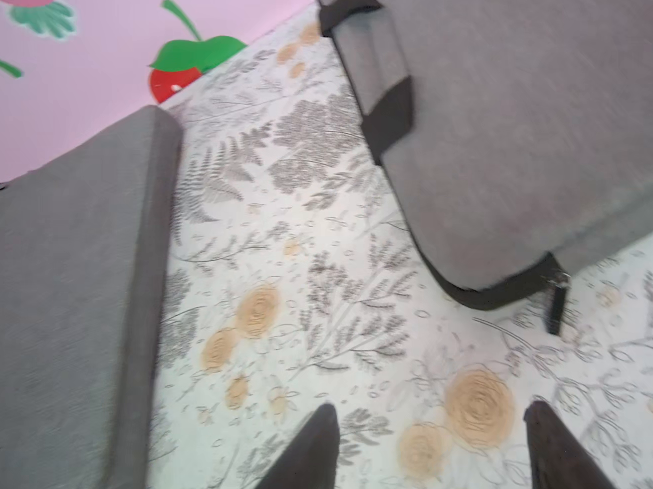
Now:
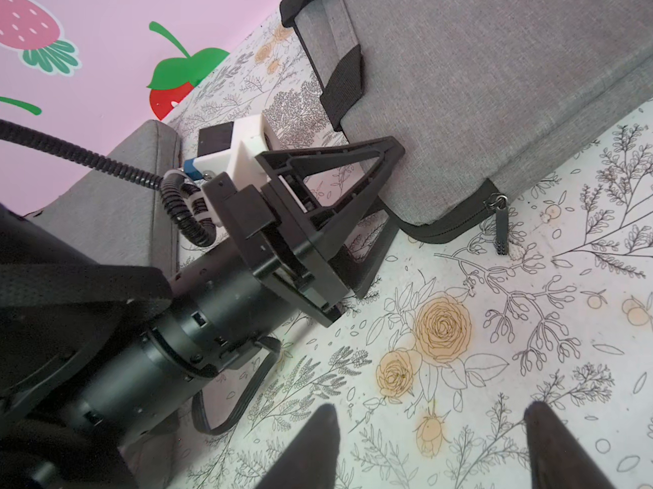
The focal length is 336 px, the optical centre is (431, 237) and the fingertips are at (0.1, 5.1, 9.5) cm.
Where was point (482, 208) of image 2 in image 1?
[536, 280]
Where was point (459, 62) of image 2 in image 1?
[524, 116]
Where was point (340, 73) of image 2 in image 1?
[387, 103]
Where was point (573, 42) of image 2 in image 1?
out of view
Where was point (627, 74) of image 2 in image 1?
out of view
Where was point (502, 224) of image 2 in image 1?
[558, 302]
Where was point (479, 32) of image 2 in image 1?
[547, 88]
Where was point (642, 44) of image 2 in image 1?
out of view
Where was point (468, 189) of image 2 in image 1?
[528, 261]
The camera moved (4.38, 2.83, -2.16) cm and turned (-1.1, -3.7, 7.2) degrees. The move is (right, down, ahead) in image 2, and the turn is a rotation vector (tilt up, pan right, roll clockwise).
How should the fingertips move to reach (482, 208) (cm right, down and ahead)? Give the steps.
Match in image 1: (536, 280)
Lens distortion: small
Without the rotation = (536, 280) rotated by (1.1, 3.7, -7.2) degrees = (564, 259)
Shift in x = 564 - 482 = 82 px
Pixels from centre = 564 - 431 = 133 px
Depth = (focal length × move right - pixels from centre × move ahead) / shift = (336 × 4.38 - 133 × (-2.16)) / 82 = (1471.68 - (-287.28)) / 82 = 1758.96 / 82 = 21.5 cm
Right of the camera ≈ 3.2 cm
Down from the camera ≈ -1.7 cm
From the fingertips = (right, down, depth) - fingertips = (3.2, -1.7, 21.5) - (0.1, 5.1, 9.5) = (3.1, -6.8, 12.0) cm
Is that point where the fingertips would close? no
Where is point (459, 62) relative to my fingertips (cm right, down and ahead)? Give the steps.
Match in image 1: (524, 116)
Lens distortion: small
Without the rotation = (524, 116) rotated by (1.1, 3.7, -7.2) degrees = (532, 94)
Shift in x = 532 - 459 = 73 px
Pixels from centre = 532 - 431 = 101 px
Depth = (focal length × move right - pixels from centre × move ahead) / shift = (336 × 4.38 - 101 × (-2.16)) / 73 = (1471.68 - (-218.16)) / 73 = 1689.84 / 73 = 23.1 cm
Right of the camera ≈ 2.0 cm
Down from the camera ≈ -11.3 cm
From the fingertips = (right, down, depth) - fingertips = (2.0, -11.3, 23.1) - (0.1, 5.1, 9.5) = (1.9, -16.4, 13.6) cm
Is that point where the fingertips would close? no
